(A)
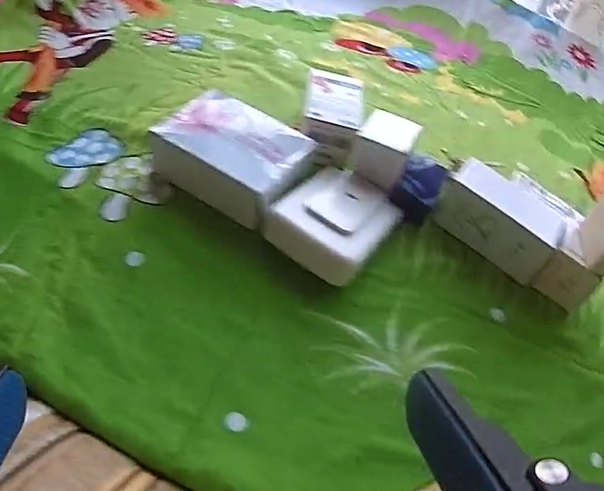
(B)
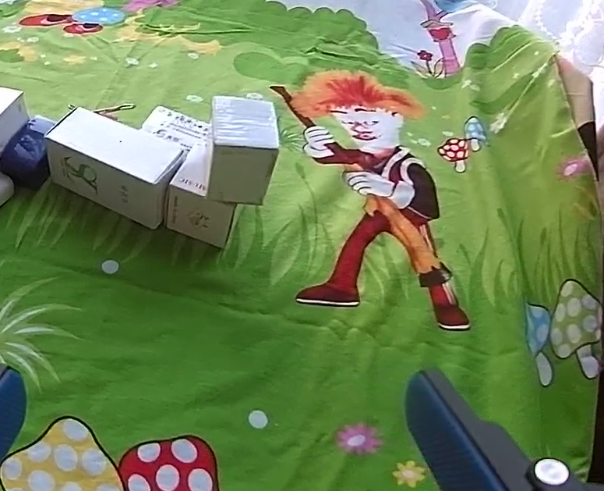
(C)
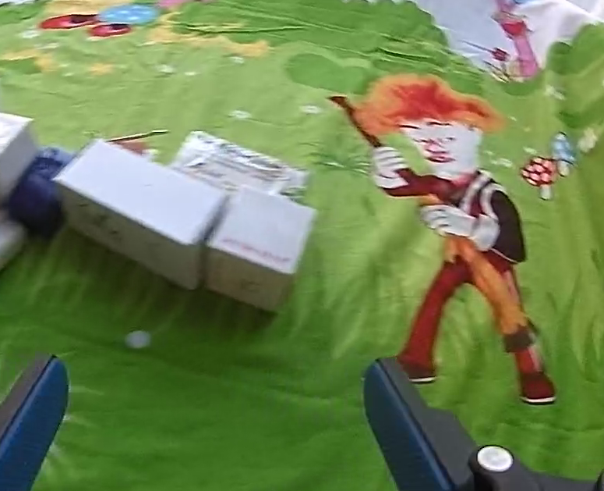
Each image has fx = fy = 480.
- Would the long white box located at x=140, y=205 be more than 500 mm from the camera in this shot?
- No.
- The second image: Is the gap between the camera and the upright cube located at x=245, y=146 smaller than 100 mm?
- No.
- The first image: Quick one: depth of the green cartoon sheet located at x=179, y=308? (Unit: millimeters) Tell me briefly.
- Estimated at 256 mm.
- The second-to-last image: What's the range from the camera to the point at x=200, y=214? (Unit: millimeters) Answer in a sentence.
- Its depth is about 272 mm.
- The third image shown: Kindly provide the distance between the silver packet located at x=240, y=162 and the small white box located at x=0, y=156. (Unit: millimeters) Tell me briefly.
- Straight line: 132 mm.
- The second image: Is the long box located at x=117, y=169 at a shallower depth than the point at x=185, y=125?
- Yes.
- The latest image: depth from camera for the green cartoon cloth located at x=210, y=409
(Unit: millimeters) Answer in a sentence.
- It's roughly 211 mm from the lens.
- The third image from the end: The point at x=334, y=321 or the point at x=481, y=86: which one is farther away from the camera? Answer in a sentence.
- The point at x=481, y=86 is farther.
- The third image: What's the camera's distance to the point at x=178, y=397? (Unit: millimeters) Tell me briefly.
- Estimated at 210 mm.
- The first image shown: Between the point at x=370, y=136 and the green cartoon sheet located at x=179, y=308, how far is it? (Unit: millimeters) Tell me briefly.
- Roughly 162 mm.
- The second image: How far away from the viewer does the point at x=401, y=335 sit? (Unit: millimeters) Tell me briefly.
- 289 mm.
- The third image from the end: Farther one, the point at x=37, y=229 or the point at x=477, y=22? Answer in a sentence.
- My answer is the point at x=477, y=22.
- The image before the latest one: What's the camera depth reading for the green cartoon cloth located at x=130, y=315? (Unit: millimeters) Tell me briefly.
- Around 251 mm.
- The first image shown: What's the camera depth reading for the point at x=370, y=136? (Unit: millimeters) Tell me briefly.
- Somewhere near 306 mm.
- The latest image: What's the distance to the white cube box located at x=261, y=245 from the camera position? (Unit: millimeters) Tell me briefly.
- 216 mm or so.
